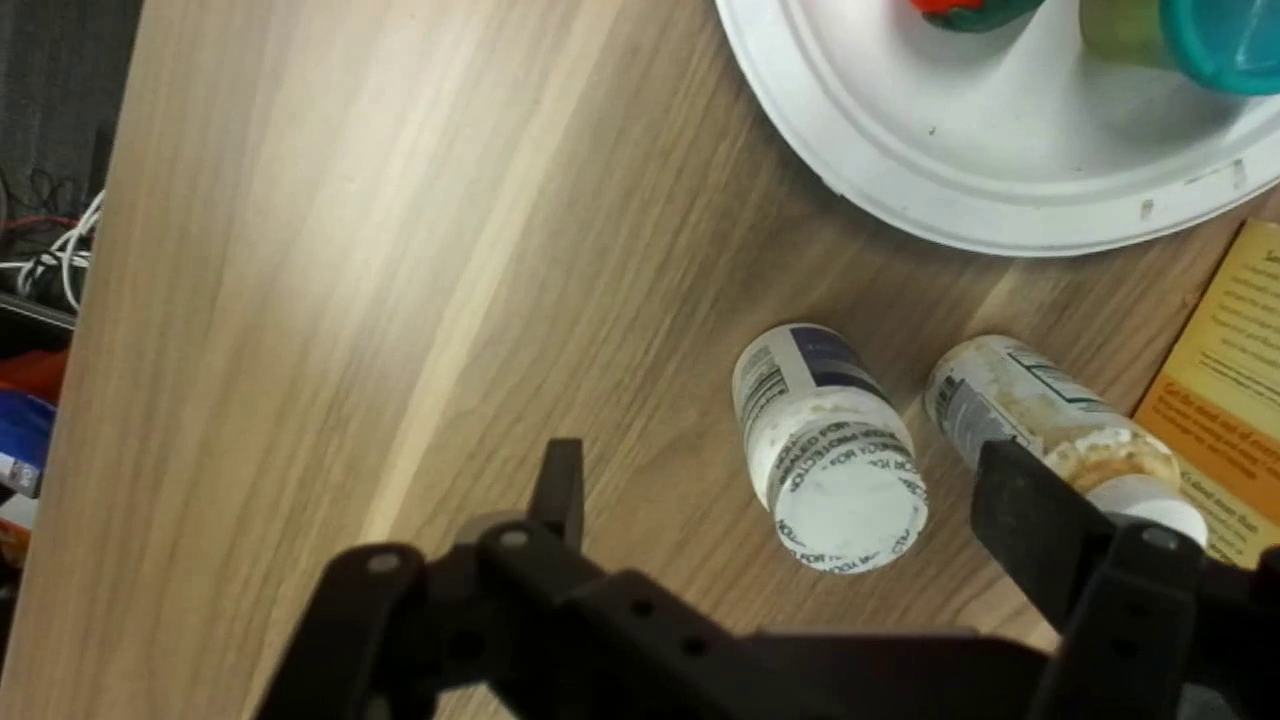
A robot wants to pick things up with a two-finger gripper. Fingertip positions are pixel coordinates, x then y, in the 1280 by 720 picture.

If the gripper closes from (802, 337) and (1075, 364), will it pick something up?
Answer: No

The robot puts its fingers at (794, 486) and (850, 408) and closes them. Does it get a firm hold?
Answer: No

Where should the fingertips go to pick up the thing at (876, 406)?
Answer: [[718, 489], [937, 406]]

